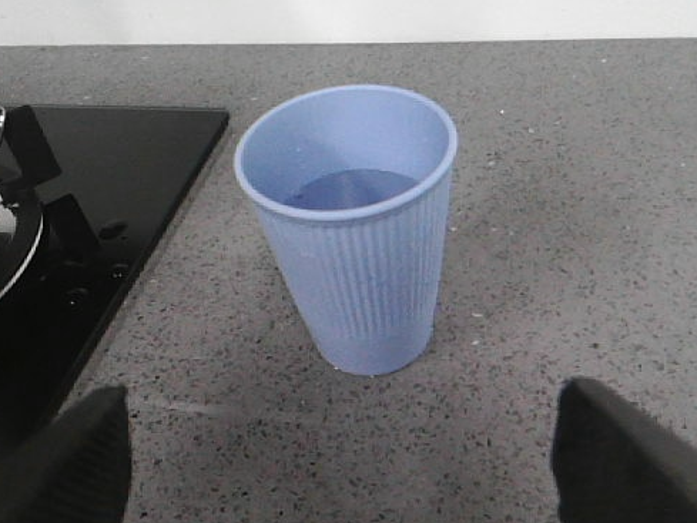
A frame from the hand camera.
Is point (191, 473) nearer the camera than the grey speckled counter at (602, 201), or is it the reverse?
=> Point (191, 473)
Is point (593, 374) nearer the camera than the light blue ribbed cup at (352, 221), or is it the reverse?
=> The light blue ribbed cup at (352, 221)
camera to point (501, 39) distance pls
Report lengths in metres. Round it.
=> 0.52 m
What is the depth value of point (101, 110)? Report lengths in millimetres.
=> 495 mm
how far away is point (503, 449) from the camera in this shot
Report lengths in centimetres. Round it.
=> 28 cm
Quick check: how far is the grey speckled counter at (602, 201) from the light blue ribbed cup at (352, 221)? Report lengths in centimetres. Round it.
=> 20 cm
